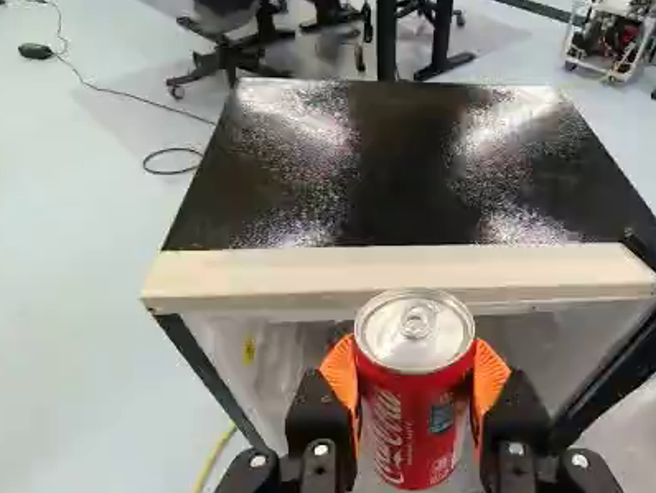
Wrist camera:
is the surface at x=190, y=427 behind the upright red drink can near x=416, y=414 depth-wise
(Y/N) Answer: Y
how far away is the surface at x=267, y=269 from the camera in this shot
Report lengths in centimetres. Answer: 34.3 cm
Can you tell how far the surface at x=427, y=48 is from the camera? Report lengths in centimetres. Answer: 284.6 cm
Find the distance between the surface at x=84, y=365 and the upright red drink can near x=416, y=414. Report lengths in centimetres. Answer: 131.4 cm
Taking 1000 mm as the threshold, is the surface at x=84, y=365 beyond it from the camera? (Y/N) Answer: Y
